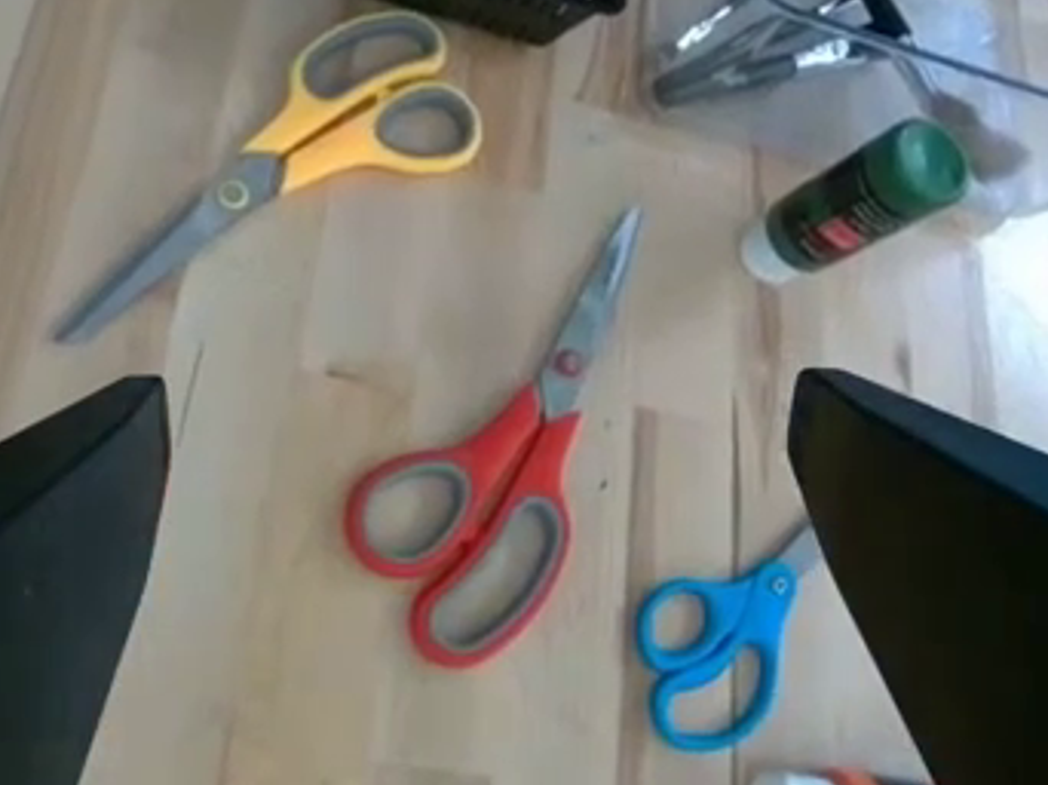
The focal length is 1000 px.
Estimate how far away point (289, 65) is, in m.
0.40
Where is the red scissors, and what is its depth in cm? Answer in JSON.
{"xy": [501, 473], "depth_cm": 35.6}
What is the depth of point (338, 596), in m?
0.33
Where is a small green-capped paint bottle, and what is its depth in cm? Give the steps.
Position in the image: (896, 182)
Edges: (832, 168), (872, 245)
Span in pixels = √((872 - 832)² + (245 - 168)²) = 87 px
Real span ≈ 3.1 cm
Depth = focal length · real span / span in pixels = 1000 · 3.1 / 87 = 35.6 cm
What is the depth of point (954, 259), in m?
0.46
